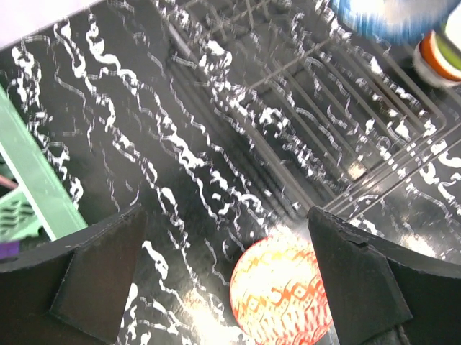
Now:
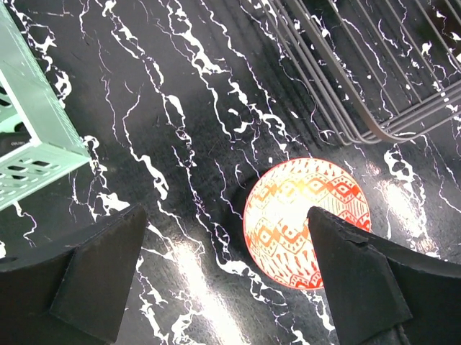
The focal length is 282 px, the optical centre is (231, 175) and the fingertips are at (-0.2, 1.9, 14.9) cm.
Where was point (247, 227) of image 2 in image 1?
[235, 300]
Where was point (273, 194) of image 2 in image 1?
[256, 264]
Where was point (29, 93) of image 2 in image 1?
[48, 201]
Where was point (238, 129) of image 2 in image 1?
[222, 210]
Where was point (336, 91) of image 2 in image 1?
[300, 170]
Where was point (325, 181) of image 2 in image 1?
[298, 250]
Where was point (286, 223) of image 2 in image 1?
[270, 289]
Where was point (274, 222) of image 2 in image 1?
[260, 290]
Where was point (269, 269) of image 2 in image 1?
[257, 336]
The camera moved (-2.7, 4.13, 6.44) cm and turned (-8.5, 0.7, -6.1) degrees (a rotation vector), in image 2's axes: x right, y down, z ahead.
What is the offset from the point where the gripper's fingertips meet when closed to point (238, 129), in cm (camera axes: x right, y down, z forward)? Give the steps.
Same point in image 1: (222, 210)
Lens distortion: small
With the camera's turn undone = (222, 210) rotated by (8.5, -0.7, 6.1) degrees = (217, 167)
Disparity in y = 167 - 129 = 38 px
Pixels from centre = 167 - 175 = -8 px
Depth = (focal length · move down - pixels from centre · move ahead) / disparity = (282 · 4.13 - (-8) · 6.44) / 38 = (1164.66 - (-51.52)) / 38 = 1216.18 / 38 = 32.0 cm
Right of the camera = (x - centre x) · depth / focal length = (238 - 231) · 32.0 / 282 = 0.8 cm
Down from the camera = (y - centre y) · depth / focal length = (129 - 175) · 32.0 / 282 = -5.2 cm
Offset = (right, down, depth) - fingertips = (0.8, -5.2, 32.0) - (-0.2, 1.9, 14.9) = (1.0, -7.1, 17.1) cm
Between the fingers? no
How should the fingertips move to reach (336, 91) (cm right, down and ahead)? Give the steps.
Same point in image 1: (300, 170)
Lens distortion: small
With the camera's turn undone = (300, 170) rotated by (8.5, -0.7, 6.1) degrees = (300, 135)
Disparity in y = 135 - 91 = 44 px
Pixels from centre = 135 - 175 = -40 px
Depth = (focal length · move down - pixels from centre · move ahead) / disparity = (282 · 4.13 - (-40) · 6.44) / 44 = (1164.66 - (-257.6)) / 44 = 1422.26 / 44 = 32.3 cm
Right of the camera = (x - centre x) · depth / focal length = (336 - 231) · 32.3 / 282 = 12.0 cm
Down from the camera = (y - centre y) · depth / focal length = (91 - 175) · 32.3 / 282 = -9.6 cm
Offset = (right, down, depth) - fingertips = (12.0, -9.6, 32.3) - (-0.2, 1.9, 14.9) = (12.2, -11.5, 17.4) cm
Between the fingers? no
